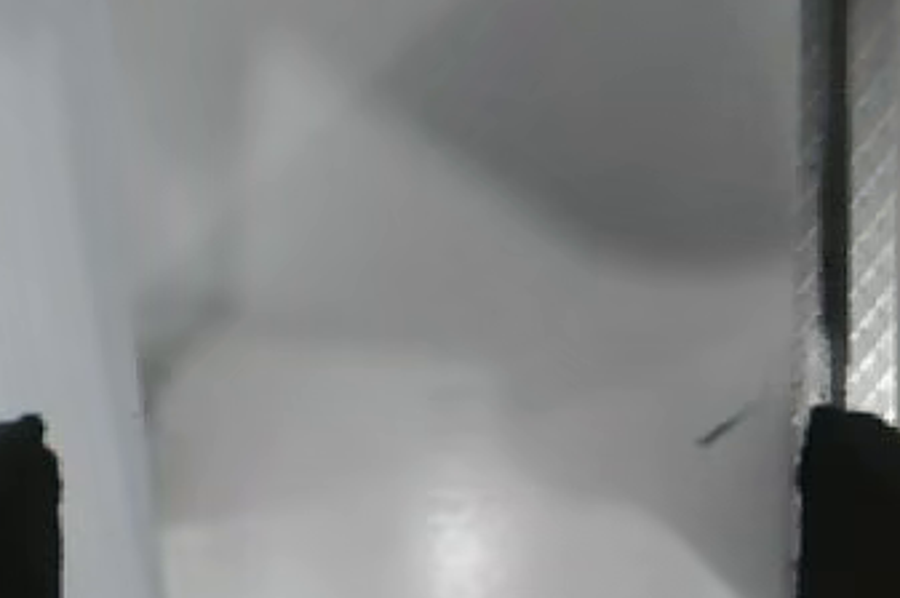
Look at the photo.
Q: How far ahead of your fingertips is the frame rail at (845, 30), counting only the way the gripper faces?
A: about 3.6 centimeters
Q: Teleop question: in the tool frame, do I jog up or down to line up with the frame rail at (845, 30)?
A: up
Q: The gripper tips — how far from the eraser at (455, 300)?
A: about 1.9 centimeters
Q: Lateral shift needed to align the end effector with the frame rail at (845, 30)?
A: 4.6 centimeters right
